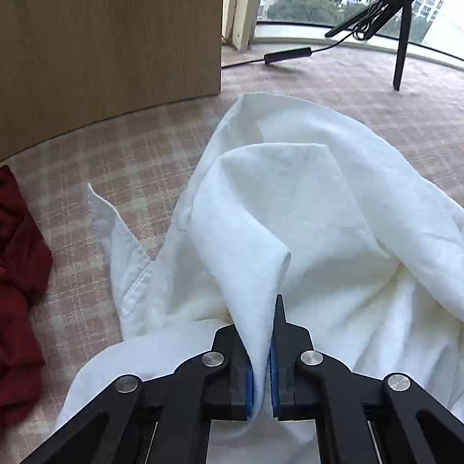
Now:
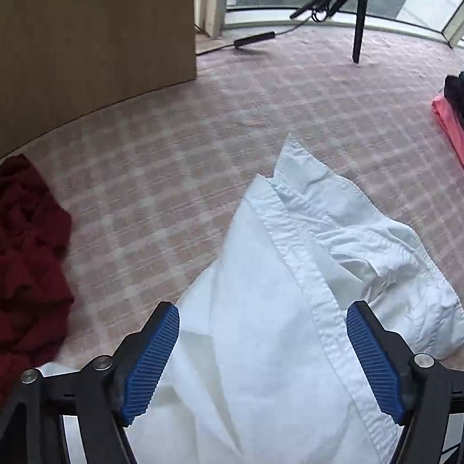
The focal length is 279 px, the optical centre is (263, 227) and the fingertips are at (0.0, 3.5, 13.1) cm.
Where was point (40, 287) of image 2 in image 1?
[2, 342]
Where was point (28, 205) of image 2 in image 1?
[2, 232]
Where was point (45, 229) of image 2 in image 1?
[18, 266]
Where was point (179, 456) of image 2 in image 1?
out of view
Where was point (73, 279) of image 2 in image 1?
[48, 333]
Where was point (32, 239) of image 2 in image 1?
[1, 276]
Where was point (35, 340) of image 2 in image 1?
[3, 396]
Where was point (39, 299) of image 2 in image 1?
[1, 356]
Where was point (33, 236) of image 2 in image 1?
[3, 272]
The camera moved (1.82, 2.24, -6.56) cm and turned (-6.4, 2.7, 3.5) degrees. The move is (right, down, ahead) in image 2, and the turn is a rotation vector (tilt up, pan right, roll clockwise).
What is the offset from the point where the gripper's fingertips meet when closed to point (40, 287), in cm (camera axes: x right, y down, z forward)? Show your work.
In image 1: (2, 342)
Lens distortion: too large to triangulate
Estimated depth: about 17.8 cm
Right of the camera: about -19.0 cm
Down from the camera: about 5.1 cm
Offset = (right, down, depth) - fingertips = (-19.0, 5.1, 17.8) - (0.0, 3.5, 13.1) = (-19.0, 1.6, 4.7) cm
Between the fingers? no
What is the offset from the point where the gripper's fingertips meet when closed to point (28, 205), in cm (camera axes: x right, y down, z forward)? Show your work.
In image 1: (2, 232)
Lens distortion: too large to triangulate
Estimated depth: about 20.8 cm
Right of the camera: about -23.9 cm
Down from the camera: about -2.2 cm
Offset = (right, down, depth) - fingertips = (-23.9, -2.2, 20.8) - (0.0, 3.5, 13.1) = (-23.9, -5.7, 7.7) cm
Between the fingers? no
